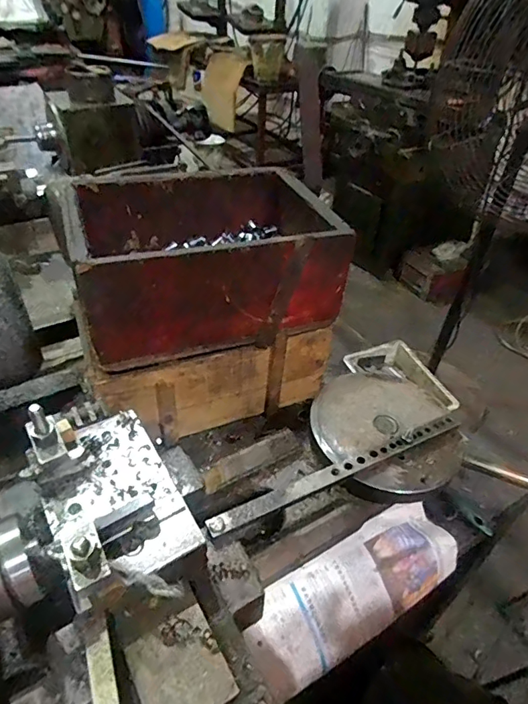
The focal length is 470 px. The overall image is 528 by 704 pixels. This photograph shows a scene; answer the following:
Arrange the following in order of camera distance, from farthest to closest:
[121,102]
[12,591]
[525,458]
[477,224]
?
[477,224] > [525,458] > [121,102] > [12,591]

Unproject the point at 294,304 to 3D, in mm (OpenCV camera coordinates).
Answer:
(42, -66, 649)

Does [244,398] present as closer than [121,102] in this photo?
Yes

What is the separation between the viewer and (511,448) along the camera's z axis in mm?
1774

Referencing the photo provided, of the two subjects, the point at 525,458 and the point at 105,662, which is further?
the point at 525,458

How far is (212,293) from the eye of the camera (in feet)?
1.934

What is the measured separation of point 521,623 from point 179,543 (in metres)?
1.236

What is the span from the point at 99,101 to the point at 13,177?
0.924ft

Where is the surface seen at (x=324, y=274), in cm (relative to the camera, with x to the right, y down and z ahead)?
(8.3, -10.5, 63.9)

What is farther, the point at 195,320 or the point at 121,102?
the point at 121,102

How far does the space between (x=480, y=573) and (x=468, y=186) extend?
104.7cm

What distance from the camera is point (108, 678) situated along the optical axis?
352 millimetres

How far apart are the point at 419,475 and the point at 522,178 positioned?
6.985 feet

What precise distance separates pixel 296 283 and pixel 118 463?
0.319m

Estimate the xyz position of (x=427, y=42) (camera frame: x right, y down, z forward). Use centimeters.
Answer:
(73.3, -138.9, 210.7)

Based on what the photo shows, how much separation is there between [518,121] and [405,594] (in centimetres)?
110.7

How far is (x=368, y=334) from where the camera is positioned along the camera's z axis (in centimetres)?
248.2

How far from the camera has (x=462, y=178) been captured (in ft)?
4.035

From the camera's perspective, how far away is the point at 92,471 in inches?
18.05

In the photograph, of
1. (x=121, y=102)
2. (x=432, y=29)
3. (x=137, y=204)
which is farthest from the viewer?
(x=432, y=29)

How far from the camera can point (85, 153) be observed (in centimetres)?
114.4

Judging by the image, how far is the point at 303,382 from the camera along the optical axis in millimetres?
794

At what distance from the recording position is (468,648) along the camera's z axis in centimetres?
119.0
